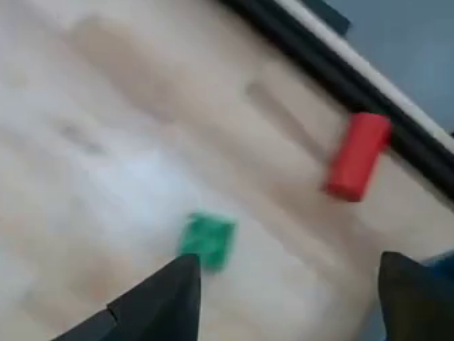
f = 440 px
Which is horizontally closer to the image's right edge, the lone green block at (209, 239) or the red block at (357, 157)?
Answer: the red block
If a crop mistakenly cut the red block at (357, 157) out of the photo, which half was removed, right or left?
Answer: right
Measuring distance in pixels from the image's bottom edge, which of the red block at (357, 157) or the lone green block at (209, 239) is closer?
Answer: the lone green block
